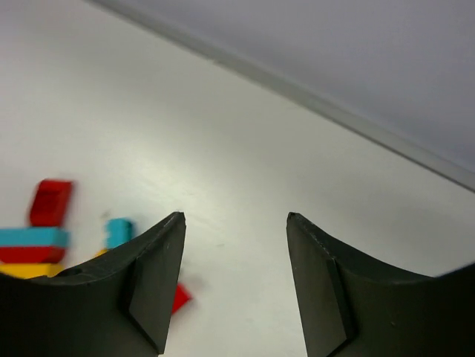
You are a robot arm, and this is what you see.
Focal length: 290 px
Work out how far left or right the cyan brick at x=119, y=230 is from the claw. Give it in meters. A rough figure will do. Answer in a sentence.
The horizontal offset in the image from the tool tip to the cyan brick at x=119, y=230 is 0.13 meters left.
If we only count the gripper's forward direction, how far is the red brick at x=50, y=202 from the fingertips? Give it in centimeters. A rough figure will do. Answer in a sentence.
In the pointing direction, the distance still to close between the jaws and the red brick at x=50, y=202 is 11 centimeters.
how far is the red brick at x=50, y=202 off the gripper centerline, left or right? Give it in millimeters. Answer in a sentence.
With respect to the gripper tips, the lateral displacement of the red brick at x=50, y=202 is 212 millimeters left.
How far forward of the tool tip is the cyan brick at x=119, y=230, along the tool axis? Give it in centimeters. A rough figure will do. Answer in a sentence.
The forward distance from the fingertips along the approach axis to the cyan brick at x=119, y=230 is 8 centimeters.
